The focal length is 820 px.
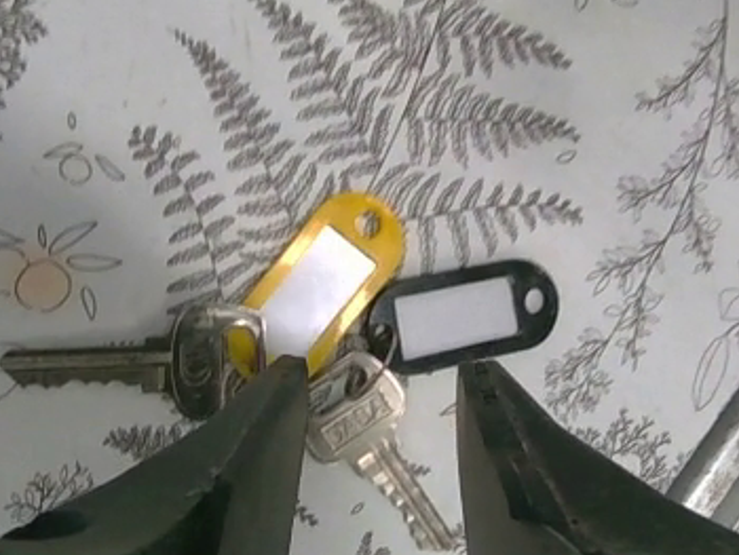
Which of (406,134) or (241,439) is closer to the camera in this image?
(241,439)

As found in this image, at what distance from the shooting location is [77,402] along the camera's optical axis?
0.170m

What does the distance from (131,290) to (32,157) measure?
33mm

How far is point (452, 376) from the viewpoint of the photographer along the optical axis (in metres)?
0.192

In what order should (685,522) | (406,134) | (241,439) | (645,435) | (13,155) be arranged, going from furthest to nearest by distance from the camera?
(645,435)
(406,134)
(13,155)
(241,439)
(685,522)

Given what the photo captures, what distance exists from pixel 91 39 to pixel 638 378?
5.91 inches

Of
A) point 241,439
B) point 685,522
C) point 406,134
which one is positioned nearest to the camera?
point 685,522

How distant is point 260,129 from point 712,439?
0.463 ft

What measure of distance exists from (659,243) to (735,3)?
0.067 m

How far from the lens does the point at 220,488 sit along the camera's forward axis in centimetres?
8.7

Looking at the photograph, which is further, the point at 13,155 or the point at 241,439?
the point at 13,155

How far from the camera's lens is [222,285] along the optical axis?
177mm

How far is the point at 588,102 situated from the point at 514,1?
30 millimetres

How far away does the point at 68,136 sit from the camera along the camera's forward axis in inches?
6.61

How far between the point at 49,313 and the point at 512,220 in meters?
0.104

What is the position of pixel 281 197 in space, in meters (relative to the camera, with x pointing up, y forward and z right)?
(0.017, 0.180, -0.019)

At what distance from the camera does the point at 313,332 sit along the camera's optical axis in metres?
0.181

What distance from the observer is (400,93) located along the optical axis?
18.6cm

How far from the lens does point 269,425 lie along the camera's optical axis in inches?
4.37

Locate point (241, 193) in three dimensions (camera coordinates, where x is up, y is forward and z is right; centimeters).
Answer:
(1.8, 17.7, -2.7)

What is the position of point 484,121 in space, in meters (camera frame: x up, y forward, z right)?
(0.037, 0.192, 0.027)

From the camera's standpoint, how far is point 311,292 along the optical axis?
0.181m
